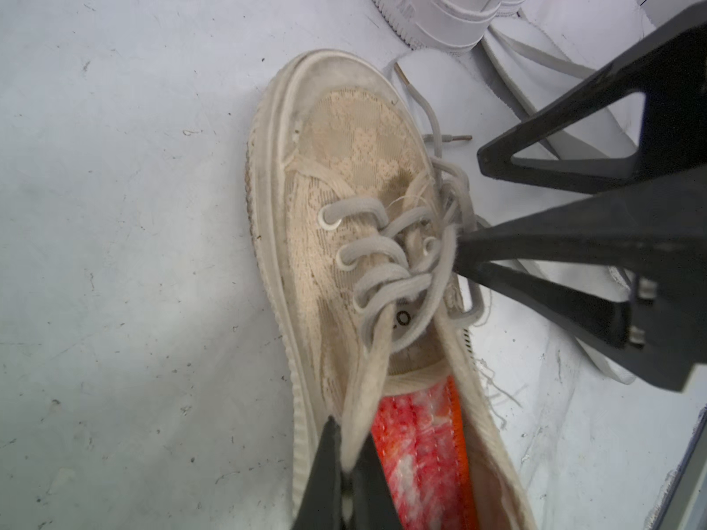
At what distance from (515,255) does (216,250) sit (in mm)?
131

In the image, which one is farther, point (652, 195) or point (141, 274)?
point (141, 274)

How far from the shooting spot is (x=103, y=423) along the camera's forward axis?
0.116 meters

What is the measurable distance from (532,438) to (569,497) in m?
0.037

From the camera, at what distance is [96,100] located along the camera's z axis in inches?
5.65

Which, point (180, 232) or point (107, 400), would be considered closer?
point (107, 400)

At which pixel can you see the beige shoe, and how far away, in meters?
(340, 160), 0.132 meters

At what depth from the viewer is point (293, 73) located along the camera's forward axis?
0.407 ft

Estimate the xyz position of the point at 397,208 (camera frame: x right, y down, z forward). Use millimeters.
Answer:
(19, -23, 131)

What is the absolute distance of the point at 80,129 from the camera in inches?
5.44

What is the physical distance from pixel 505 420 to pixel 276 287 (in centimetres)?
15.5

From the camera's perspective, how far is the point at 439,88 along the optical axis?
0.223 m

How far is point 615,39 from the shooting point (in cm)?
34.4

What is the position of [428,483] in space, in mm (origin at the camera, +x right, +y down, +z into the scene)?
(25, 68, 100)

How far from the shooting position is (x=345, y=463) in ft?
0.235

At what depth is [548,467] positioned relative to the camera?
180 mm

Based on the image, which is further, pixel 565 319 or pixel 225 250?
pixel 225 250

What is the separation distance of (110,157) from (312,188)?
0.107 m

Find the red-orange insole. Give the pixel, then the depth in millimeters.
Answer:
(417, 449), 101 millimeters
